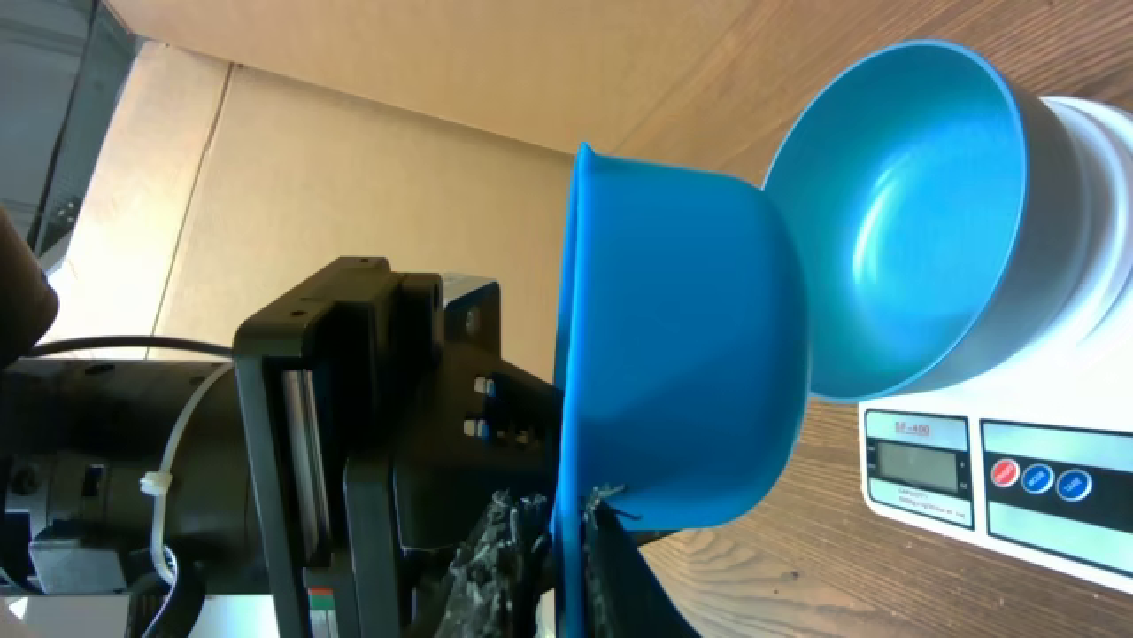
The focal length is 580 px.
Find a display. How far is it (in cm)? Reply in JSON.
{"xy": [923, 466], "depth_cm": 30.6}
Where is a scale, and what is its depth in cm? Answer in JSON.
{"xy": [997, 454], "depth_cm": 26.7}
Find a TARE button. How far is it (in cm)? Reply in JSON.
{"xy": [1075, 484], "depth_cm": 23.7}
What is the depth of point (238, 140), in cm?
81.7
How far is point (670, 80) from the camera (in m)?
0.733
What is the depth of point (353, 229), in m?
0.870
